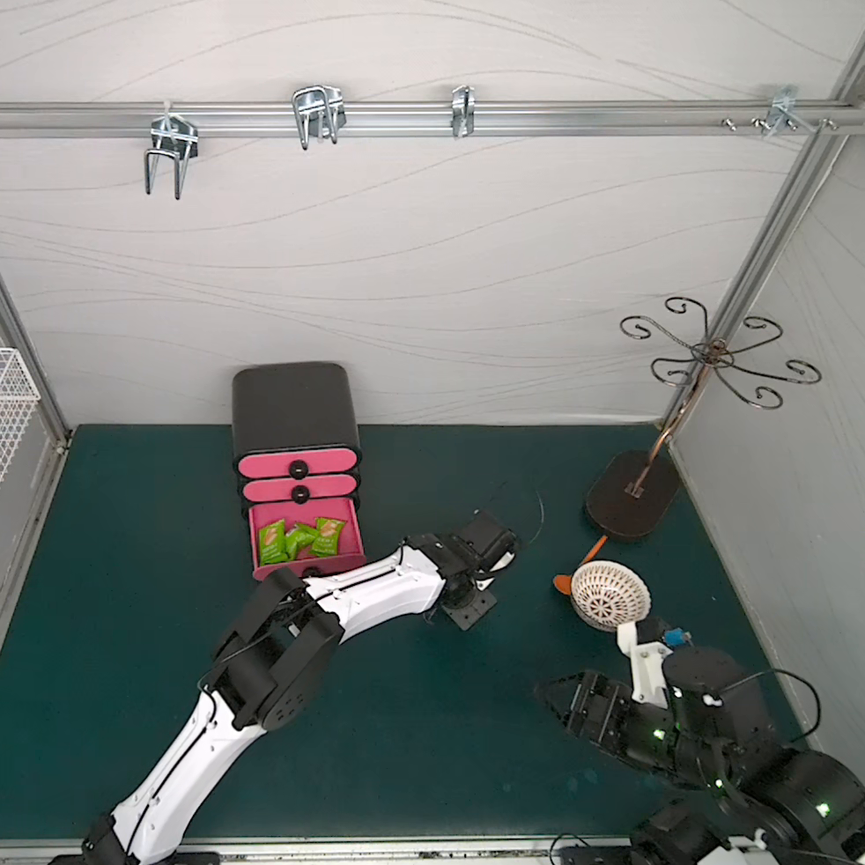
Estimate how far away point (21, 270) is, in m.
1.015
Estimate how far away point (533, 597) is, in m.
1.025
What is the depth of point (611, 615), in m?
0.976
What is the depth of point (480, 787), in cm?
82.5
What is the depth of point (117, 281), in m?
1.036
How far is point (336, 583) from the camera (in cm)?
63.8
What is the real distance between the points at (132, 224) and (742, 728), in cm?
97.0
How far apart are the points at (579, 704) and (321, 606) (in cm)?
27.7
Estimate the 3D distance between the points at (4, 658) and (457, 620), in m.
0.659
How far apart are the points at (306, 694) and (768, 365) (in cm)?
76.2
